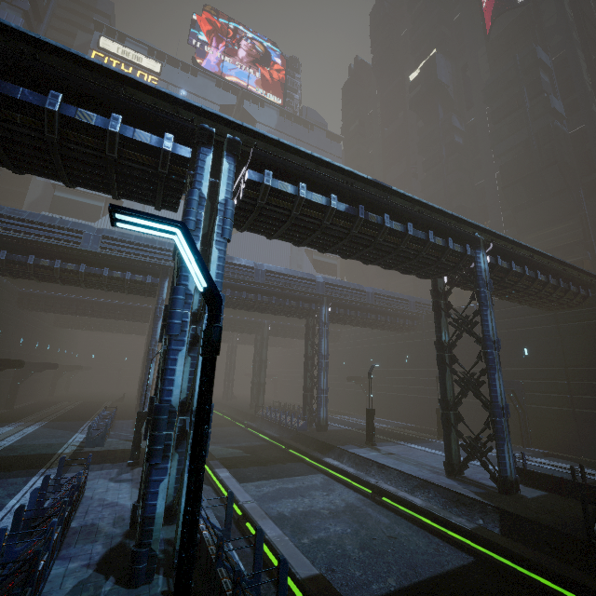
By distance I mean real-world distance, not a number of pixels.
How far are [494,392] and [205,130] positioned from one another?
51.8 ft

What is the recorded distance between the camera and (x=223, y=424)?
113 ft

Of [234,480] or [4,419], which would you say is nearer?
[234,480]

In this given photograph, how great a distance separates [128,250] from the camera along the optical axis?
824 inches

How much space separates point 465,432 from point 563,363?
1033 centimetres

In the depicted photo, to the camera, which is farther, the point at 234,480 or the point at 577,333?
the point at 577,333

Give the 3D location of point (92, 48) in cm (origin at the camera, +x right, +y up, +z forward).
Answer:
(-3331, 4041, 4834)

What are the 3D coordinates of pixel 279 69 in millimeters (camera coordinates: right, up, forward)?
(-4052, 51018, 66500)

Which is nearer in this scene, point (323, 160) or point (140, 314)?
point (323, 160)

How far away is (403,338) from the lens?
117ft

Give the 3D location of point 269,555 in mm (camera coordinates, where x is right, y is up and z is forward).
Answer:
(-875, -7932, 9180)

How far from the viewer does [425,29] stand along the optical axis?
5766 centimetres

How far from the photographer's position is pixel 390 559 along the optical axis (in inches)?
380

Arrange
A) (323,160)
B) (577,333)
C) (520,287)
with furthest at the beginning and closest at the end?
1. (577,333)
2. (520,287)
3. (323,160)

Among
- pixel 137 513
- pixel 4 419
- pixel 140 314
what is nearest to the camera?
pixel 137 513

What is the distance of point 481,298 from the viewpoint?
575 inches

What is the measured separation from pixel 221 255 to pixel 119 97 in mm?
5018

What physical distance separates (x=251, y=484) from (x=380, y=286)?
5239 centimetres

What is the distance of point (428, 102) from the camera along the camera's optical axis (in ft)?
176

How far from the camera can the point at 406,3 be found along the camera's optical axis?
70.2 meters

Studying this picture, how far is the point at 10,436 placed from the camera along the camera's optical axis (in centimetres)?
1961

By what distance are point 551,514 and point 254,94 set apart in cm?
7300

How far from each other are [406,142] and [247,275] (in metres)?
54.9
